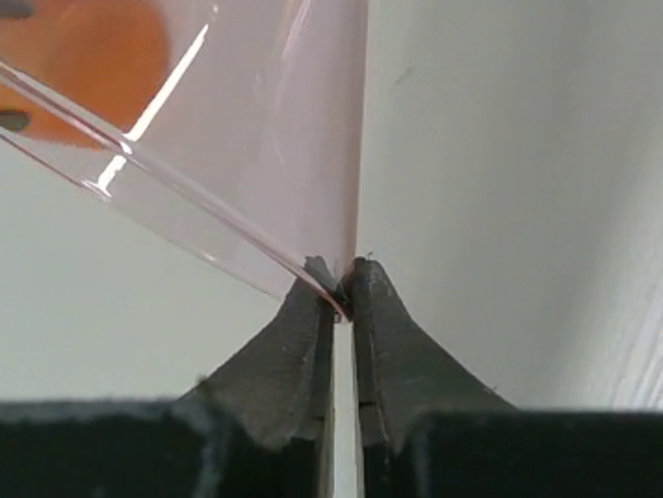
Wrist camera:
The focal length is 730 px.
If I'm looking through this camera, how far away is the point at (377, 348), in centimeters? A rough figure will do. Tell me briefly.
The camera sees the point at (377, 348) at a depth of 10 centimeters.
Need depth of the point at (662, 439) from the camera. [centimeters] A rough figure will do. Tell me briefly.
Measured from the camera, the point at (662, 439) is 3 centimeters away.
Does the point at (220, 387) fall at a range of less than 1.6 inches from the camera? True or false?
false
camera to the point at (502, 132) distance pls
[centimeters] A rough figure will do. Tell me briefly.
The point at (502, 132) is at a depth of 30 centimeters.
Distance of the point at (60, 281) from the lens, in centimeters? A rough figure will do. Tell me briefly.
The depth of the point at (60, 281) is 41 centimeters.
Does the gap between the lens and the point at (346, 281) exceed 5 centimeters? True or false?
true
